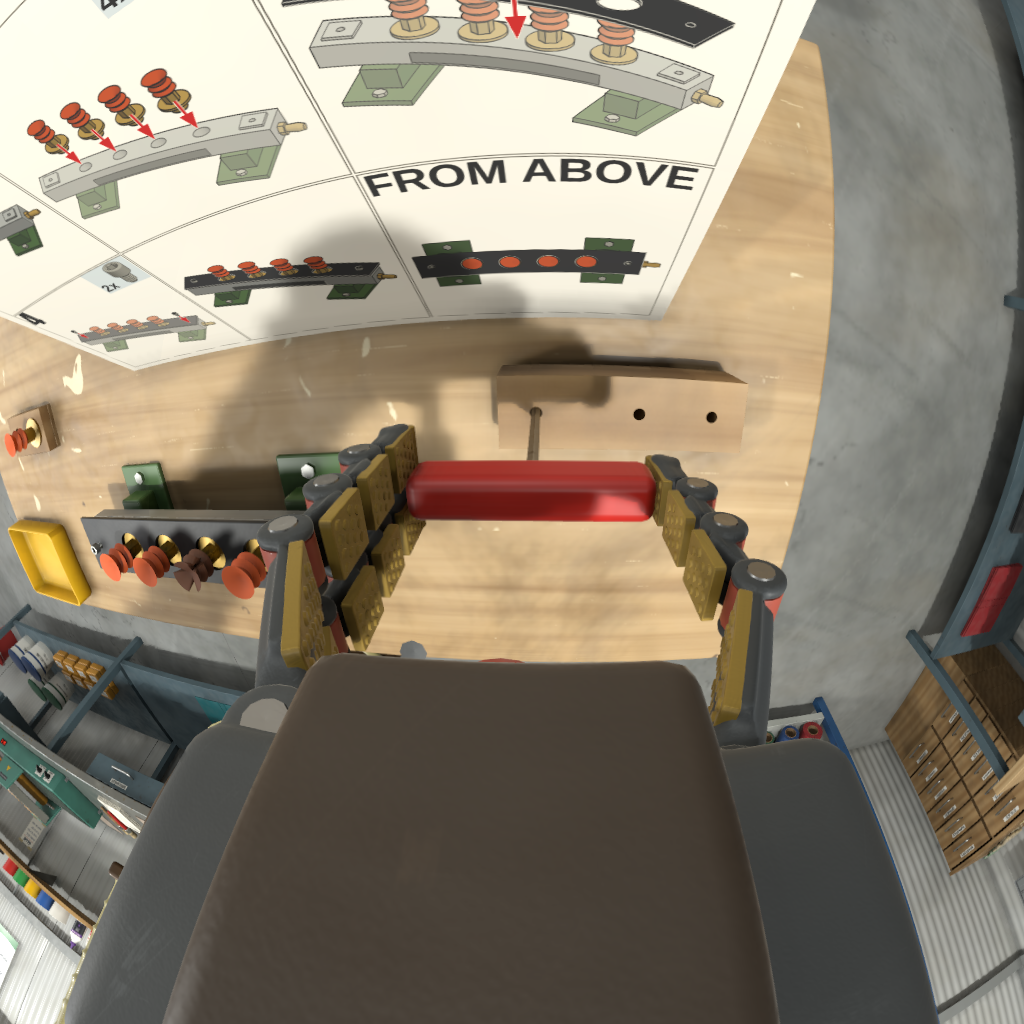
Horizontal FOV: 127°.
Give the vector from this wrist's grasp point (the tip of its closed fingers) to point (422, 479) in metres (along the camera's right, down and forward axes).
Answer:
(-0.038, -0.004, -0.009)

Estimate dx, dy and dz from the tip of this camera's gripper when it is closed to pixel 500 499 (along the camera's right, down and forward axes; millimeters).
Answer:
(-11, 3, -10)

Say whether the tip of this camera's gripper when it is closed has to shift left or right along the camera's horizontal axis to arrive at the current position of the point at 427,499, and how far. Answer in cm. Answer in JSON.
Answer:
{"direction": "left", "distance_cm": 3.7}

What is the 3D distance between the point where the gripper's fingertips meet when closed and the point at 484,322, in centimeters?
15.7

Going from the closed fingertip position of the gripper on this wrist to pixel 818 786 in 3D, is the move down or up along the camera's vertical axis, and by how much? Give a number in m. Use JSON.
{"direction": "down", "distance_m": 0.039}

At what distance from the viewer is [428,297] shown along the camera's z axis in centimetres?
24.0

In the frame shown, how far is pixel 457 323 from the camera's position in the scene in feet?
0.91

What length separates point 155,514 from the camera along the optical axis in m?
0.32

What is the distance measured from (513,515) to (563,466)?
0.03 meters

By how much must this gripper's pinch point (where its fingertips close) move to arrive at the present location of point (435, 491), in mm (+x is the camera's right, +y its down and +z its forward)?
(-33, 0, -9)

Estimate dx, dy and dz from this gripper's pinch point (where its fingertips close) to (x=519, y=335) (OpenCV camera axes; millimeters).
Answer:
(-2, -104, 110)

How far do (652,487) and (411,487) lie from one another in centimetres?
8.4

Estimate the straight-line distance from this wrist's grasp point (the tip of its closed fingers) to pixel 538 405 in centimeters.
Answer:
10.5

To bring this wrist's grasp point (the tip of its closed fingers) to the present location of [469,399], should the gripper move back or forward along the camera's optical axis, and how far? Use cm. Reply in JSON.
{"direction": "forward", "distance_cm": 13.2}

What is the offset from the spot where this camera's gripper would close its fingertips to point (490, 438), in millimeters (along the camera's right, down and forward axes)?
(-22, -43, 143)

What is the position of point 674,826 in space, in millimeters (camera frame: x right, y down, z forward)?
(9, 17, 20)

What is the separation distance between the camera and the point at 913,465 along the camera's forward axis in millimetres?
1125

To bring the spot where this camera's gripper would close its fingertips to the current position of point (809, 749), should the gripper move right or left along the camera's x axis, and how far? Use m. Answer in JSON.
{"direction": "right", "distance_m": 0.030}

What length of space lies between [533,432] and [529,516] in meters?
0.07

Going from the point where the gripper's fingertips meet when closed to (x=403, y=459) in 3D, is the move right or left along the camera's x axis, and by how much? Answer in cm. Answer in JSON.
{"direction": "left", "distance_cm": 4.6}
